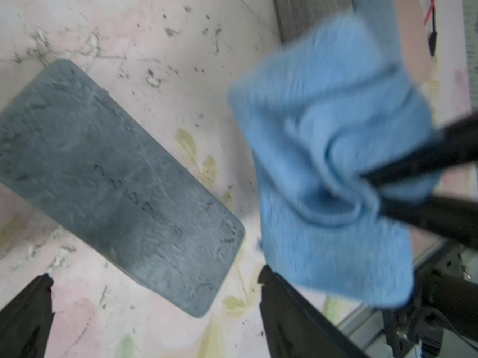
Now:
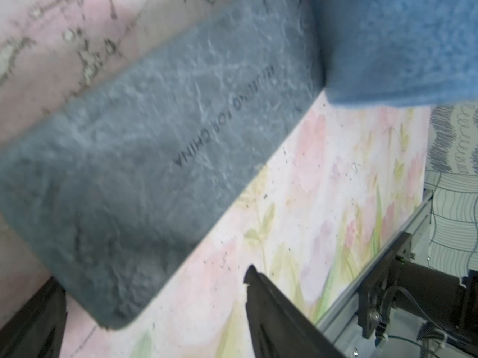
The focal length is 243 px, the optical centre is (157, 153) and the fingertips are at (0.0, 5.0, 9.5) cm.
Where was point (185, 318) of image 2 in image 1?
[162, 326]
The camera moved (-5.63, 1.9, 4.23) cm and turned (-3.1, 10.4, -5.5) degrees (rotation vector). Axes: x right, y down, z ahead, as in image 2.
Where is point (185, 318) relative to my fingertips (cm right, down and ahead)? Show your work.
In image 1: (162, 326)
Lens distortion: small
Corrected for the turn = (162, 326) rotated by (3.1, -10.4, 5.5) degrees = (102, 307)
Parallax in x = 102 - 185 = -83 px
Pixels from centre = 102 - 157 = -55 px
Depth = (focal length * move right - pixels from centre * move ahead) / parallax = (243 * (-5.63) - (-55) * 4.23) / (-83) = (-1368.09 - (-232.65)) / (-83) = -1135.44 / (-83) = 13.7 cm
Right of the camera ≈ 1.5 cm
Down from the camera ≈ 8.8 cm
From the fingertips = (right, down, depth) - fingertips = (1.5, 8.8, 13.7) - (0.0, 5.0, 9.5) = (1.5, 3.8, 4.2) cm
Between the fingers? no
